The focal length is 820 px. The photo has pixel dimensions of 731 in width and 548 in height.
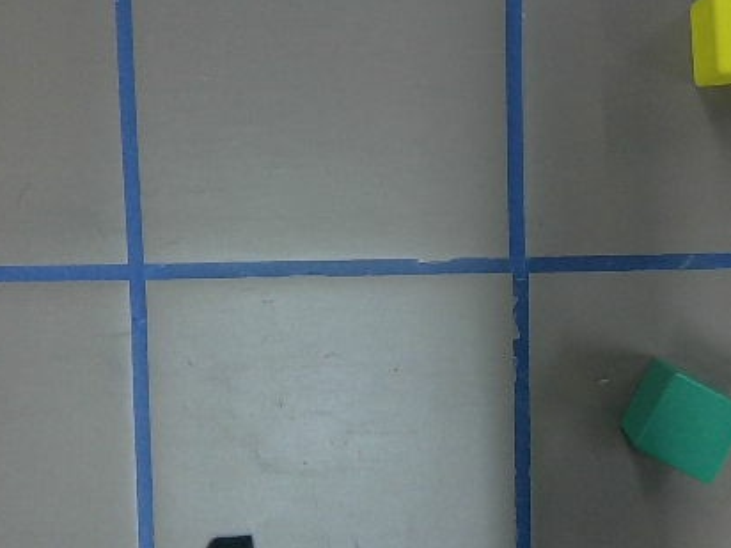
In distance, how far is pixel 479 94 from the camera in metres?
0.494

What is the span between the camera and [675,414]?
17.69 inches

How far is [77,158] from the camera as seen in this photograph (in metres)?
0.525

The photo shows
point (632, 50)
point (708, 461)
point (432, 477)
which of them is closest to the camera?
point (708, 461)

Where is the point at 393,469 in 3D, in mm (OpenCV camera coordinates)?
(18, 123, 521)

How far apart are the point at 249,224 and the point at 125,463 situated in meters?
0.172

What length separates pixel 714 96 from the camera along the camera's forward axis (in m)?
0.479

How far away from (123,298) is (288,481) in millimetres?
155

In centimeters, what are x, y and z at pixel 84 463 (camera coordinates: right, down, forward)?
(-17.7, 12.0, 54.2)

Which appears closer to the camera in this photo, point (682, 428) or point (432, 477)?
point (682, 428)

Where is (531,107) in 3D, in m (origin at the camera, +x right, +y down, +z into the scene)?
(0.101, -0.102, 0.492)

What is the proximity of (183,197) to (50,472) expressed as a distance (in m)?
0.196

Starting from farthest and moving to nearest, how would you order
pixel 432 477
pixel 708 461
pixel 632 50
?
pixel 432 477
pixel 632 50
pixel 708 461

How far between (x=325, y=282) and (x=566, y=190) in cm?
16.0

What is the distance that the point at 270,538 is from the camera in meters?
0.534

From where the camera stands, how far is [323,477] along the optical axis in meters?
0.527

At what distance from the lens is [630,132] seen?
48.7 centimetres

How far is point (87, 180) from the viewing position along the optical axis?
52.5 centimetres

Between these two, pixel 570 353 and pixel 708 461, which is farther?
pixel 570 353

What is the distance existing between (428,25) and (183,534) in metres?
0.355

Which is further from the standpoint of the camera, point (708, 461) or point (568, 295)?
point (568, 295)

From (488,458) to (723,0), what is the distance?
0.302 meters

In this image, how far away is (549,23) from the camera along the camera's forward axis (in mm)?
486
